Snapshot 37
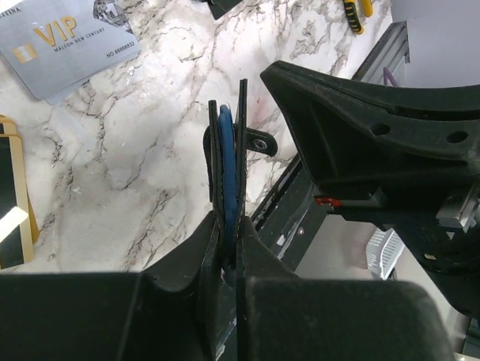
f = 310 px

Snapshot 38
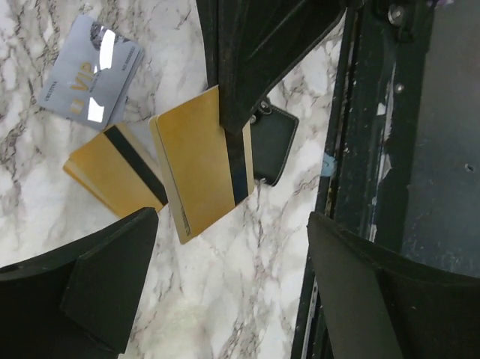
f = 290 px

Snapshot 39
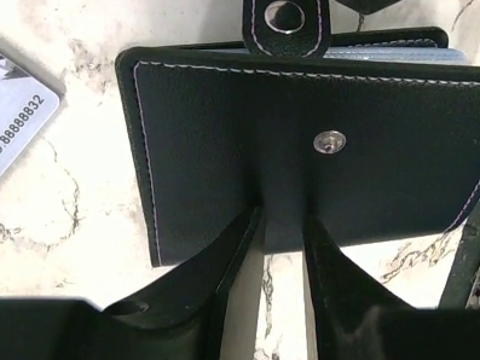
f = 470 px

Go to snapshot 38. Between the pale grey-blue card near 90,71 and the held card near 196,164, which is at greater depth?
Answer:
pale grey-blue card
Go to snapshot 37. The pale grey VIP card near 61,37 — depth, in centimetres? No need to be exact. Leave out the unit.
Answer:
20
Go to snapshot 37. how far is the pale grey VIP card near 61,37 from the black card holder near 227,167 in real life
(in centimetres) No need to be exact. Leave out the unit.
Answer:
16
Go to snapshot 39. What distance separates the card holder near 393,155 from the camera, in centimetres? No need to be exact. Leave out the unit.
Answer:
13
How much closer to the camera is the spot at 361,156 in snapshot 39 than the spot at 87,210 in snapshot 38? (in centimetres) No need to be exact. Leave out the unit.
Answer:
13
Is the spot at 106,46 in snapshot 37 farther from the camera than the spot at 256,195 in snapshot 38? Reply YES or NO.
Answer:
NO
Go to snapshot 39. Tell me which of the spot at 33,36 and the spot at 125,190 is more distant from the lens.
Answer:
spot at 125,190
